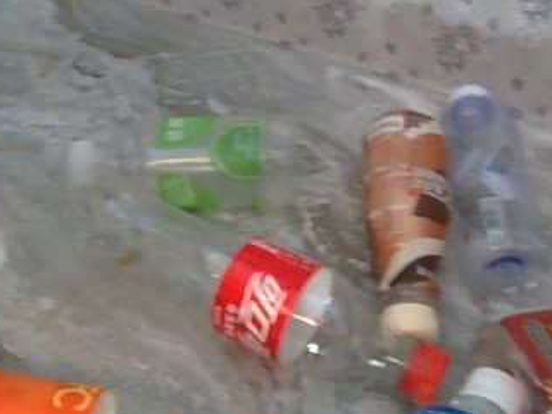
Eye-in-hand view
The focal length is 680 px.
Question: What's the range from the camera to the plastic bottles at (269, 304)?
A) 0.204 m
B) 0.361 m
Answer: B)

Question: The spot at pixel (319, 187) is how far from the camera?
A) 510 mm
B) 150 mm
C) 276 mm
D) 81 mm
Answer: A)

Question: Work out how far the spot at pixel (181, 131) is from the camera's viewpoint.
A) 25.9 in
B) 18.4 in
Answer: B)

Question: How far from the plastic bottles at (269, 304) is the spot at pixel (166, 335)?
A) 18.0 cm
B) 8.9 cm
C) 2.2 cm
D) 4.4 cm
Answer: B)

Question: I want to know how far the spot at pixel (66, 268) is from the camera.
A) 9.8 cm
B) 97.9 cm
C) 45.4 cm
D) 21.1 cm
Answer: C)

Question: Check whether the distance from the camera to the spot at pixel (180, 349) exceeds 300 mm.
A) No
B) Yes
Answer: B)

